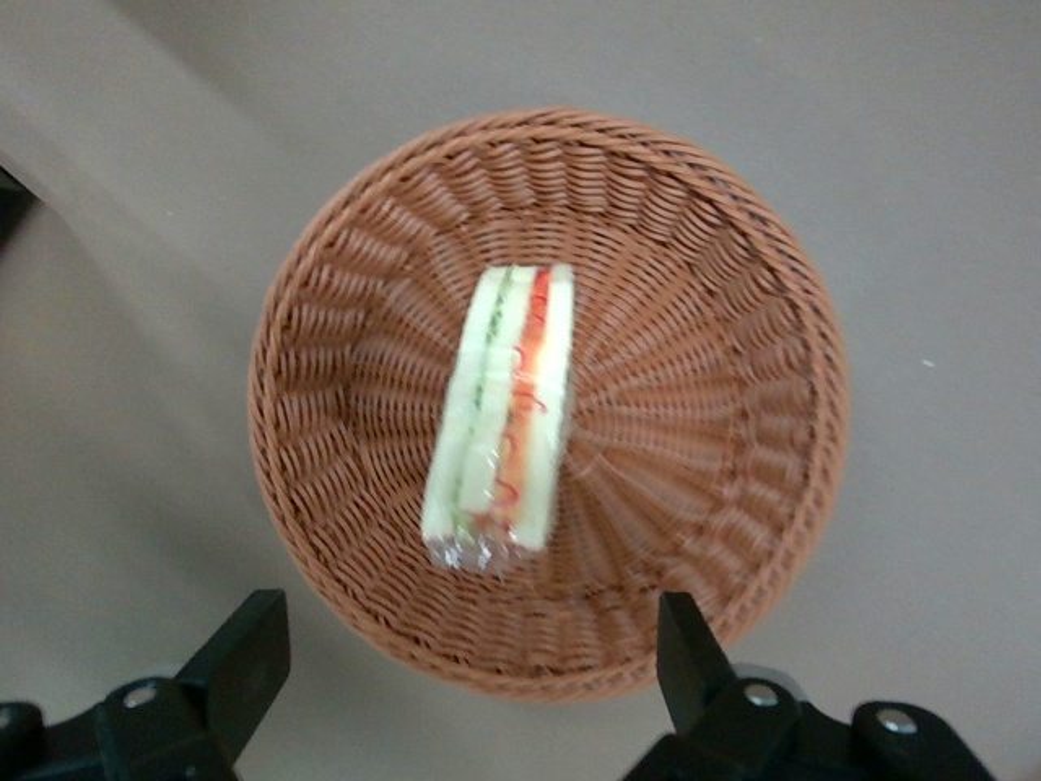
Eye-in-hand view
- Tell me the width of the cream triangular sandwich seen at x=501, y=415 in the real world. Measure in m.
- I'd estimate 0.052 m.
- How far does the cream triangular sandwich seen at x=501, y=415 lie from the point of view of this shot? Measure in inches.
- 10.5 in.
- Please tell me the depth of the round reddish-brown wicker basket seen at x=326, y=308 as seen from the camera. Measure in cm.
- Close to 32.7 cm.
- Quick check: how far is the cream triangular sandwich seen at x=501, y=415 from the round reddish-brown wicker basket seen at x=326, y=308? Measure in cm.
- Approximately 12.4 cm.
